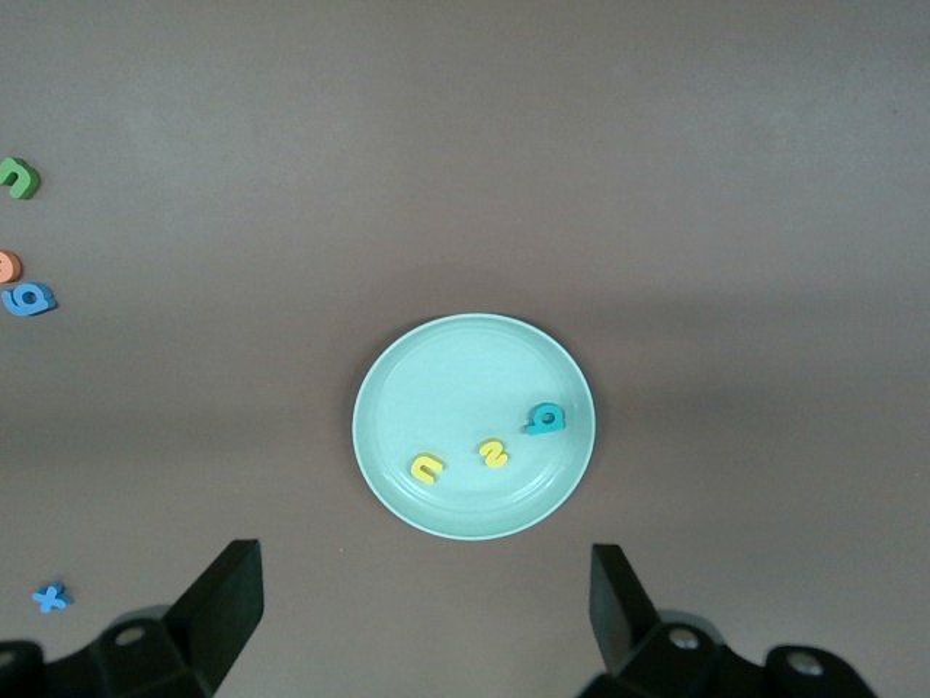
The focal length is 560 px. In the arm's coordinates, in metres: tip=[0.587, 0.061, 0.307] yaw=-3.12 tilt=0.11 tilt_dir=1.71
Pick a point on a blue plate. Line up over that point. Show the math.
Blue plate: pixel (467, 381)
Going straight down, the gripper lands at: (446, 343)
Error right in the picture ≈ 0.016 m
Error up in the picture ≈ -0.033 m
Picture right, in the arm's axes = (cos(yaw), sin(yaw)) = (cos(-3.12), sin(-3.12)) = (-1.000, -0.022)
Picture up, in the arm's axes = (-sin(yaw), cos(yaw)) = (0.022, -1.000)
Move = error right × picture right + error up × picture up = 0.016 × (-1.000, -0.022) + (-0.033) × (0.022, -1.000) = (-0.017, 0.033) m
New position = tip + move = (0.587, 0.061) + (-0.017, 0.033) = (0.570, 0.094) m
Length of the move = √((-0.017)² + 0.033²) = 0.037 m
Already lined up (within 0.02 m)? 0.037 ≥ 0.02, so no
